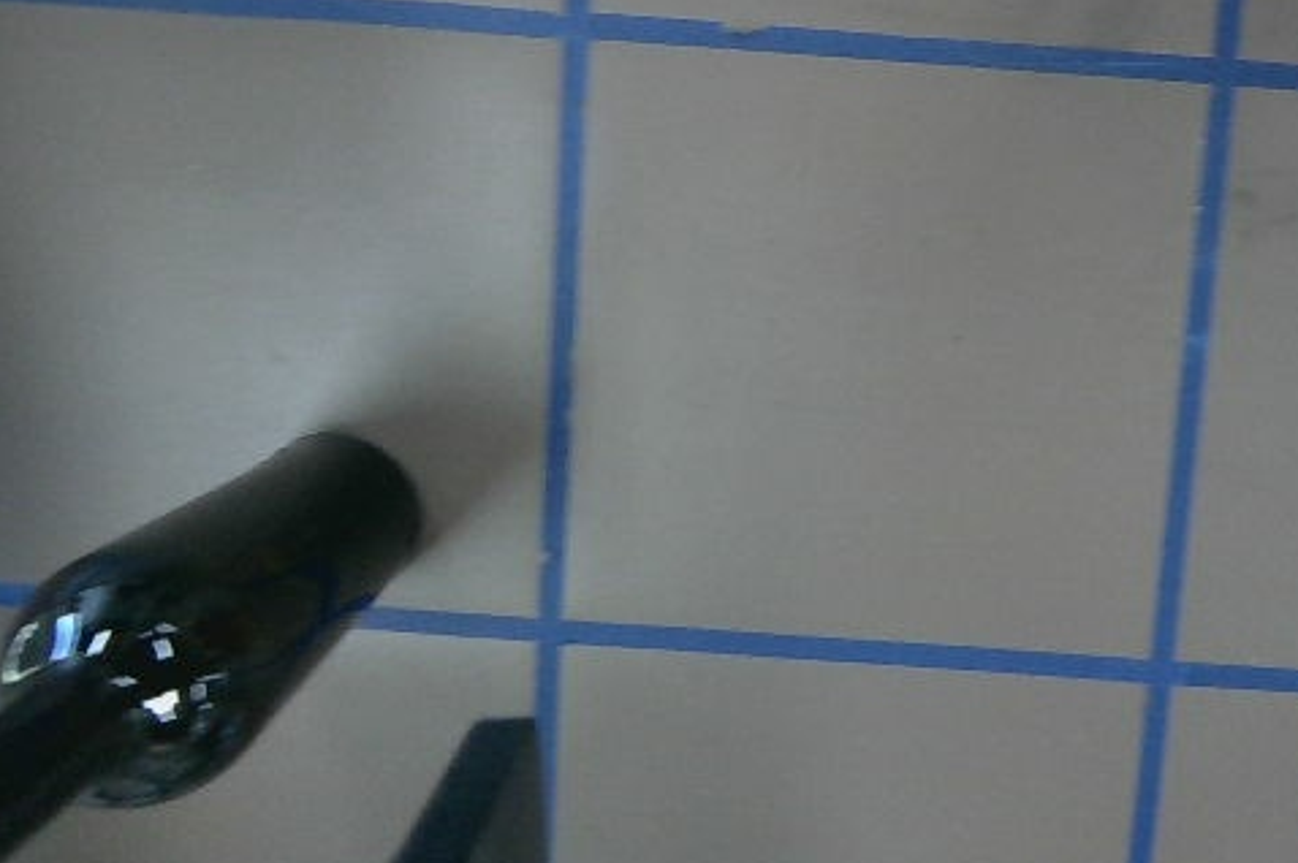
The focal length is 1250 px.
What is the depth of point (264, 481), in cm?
43.2
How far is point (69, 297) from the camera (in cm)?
48.4
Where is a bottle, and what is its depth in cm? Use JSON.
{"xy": [150, 655], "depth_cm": 33.0}
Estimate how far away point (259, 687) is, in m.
0.347
